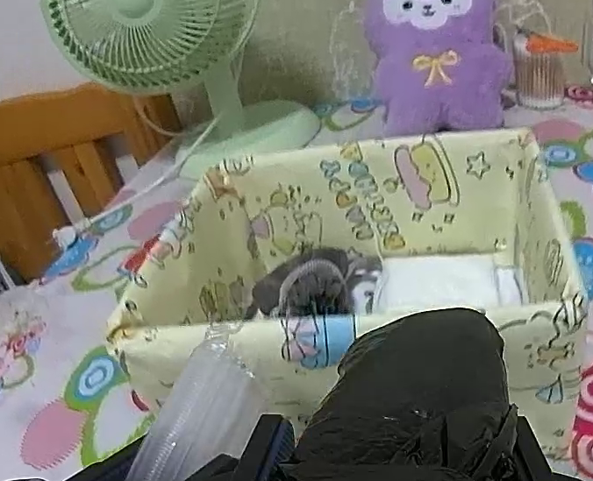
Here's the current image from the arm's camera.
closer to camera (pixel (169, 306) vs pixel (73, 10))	pixel (169, 306)
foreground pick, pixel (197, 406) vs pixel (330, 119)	pixel (197, 406)
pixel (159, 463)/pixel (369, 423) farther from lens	pixel (159, 463)
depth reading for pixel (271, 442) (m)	0.104
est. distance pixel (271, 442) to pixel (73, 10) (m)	0.483
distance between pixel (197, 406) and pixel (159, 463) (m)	0.020
